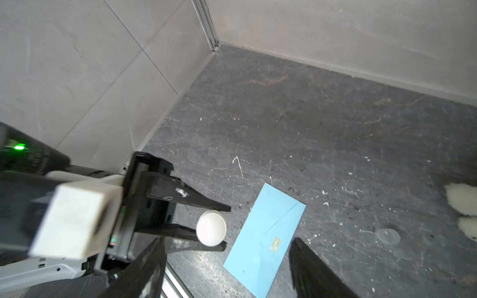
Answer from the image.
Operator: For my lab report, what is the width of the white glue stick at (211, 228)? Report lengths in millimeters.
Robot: The white glue stick at (211, 228): about 24 millimeters.
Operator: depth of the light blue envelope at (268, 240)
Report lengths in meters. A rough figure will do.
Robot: 0.40 meters, roughly.
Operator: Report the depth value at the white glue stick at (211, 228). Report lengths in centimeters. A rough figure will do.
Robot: I'd estimate 13 centimeters.
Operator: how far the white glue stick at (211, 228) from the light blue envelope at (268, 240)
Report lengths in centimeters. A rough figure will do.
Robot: Approximately 32 centimeters.
